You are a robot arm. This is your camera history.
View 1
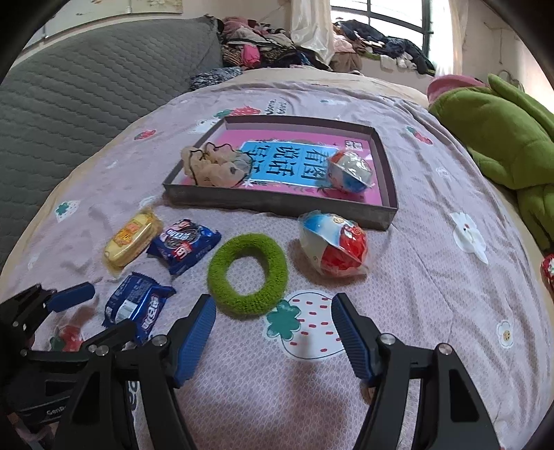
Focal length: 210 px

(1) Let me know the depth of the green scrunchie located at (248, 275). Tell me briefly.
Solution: Close to 19.2 cm.
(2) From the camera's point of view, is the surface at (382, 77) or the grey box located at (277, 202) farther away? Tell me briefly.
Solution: The surface at (382, 77), I'd say.
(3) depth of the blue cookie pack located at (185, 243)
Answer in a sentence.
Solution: The blue cookie pack located at (185, 243) sits about 19.7 cm away.
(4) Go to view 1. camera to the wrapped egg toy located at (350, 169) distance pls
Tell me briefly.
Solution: Estimated at 21.9 cm.
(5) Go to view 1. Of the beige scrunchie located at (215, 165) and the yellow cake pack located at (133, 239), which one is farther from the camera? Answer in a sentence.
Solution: It would be the beige scrunchie.
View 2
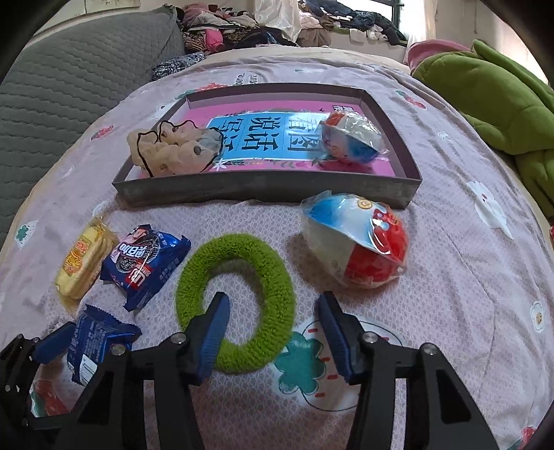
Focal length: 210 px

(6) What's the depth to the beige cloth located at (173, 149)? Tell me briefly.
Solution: 16.2 cm.
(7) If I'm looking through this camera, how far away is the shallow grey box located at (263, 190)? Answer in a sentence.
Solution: It's about 17.0 cm away.
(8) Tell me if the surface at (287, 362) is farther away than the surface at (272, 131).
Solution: nope
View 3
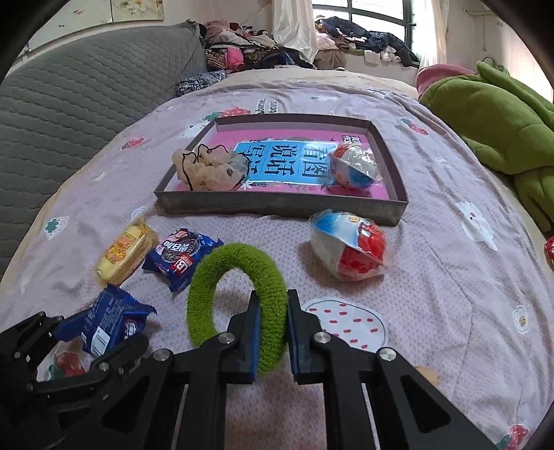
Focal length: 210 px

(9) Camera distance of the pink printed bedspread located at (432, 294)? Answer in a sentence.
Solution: I'd say 14.9 cm.
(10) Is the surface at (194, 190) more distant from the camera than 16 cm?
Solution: yep
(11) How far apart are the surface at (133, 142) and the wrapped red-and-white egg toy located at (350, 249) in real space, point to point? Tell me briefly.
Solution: 58.8 cm or so.
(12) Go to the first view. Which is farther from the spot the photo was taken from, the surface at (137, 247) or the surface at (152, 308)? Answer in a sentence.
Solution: The surface at (137, 247) sits farther back.
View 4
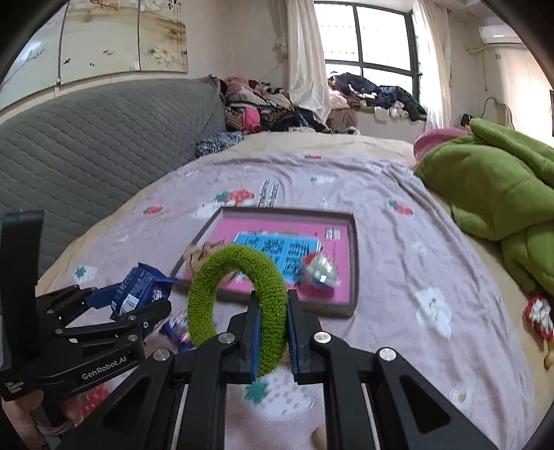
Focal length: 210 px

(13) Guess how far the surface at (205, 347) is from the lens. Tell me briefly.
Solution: Estimated at 7.3 cm.
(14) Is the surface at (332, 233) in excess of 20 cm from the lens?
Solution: yep
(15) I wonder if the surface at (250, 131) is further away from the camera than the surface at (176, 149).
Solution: yep
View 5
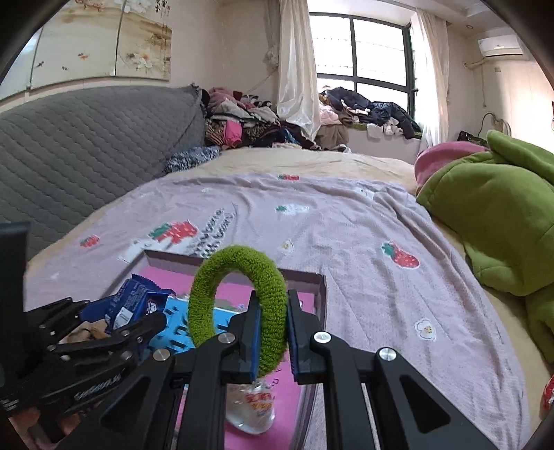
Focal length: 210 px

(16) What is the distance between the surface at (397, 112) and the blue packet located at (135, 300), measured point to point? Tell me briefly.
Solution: Approximately 288.2 cm.
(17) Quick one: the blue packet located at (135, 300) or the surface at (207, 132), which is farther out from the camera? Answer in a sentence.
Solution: It's the surface at (207, 132).
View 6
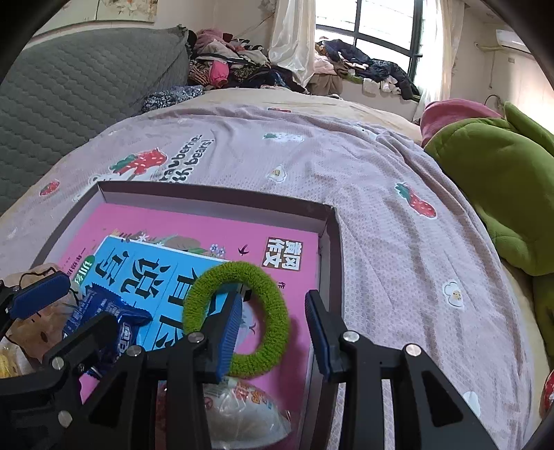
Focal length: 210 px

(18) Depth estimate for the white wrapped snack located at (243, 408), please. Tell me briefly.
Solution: Maybe 6.7 cm.
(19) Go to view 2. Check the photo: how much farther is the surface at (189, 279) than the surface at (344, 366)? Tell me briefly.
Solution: Just about 5.4 cm.
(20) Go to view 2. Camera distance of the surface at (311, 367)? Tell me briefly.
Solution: Around 9.6 cm.
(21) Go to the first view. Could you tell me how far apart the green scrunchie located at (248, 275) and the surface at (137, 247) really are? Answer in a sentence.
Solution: That's roughly 14.1 cm.
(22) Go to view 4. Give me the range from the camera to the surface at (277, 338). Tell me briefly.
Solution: Estimated at 9.9 cm.
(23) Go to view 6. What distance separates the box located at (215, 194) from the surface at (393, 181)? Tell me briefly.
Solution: Just about 25.7 cm.
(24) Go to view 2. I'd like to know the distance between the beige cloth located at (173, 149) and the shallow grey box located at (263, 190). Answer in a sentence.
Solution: It's about 9.2 cm.
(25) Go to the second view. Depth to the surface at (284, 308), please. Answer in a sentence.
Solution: Its depth is about 10.4 cm.
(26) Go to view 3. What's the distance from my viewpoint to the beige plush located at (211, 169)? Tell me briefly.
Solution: Maybe 22.3 cm.
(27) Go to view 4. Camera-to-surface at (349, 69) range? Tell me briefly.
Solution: Estimated at 221.0 cm.
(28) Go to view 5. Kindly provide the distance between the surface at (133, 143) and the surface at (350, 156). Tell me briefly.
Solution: Close to 120.6 cm.
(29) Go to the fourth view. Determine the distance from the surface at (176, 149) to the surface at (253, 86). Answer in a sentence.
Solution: It's about 123.7 cm.
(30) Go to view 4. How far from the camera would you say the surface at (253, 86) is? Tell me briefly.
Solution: Approximately 166.6 cm.
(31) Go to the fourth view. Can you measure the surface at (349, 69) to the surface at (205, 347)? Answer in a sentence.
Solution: I'd say 353.6 cm.
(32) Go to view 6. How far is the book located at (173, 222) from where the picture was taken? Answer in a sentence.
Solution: It's roughly 20.0 cm from the lens.
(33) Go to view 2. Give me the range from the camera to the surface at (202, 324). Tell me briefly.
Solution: Roughly 8.7 cm.
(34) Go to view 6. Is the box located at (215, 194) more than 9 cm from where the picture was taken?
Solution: yep
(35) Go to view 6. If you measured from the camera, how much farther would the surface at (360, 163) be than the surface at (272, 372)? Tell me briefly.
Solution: by 19.4 cm
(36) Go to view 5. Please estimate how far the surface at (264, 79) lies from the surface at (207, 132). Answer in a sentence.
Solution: My estimate is 118.5 cm.
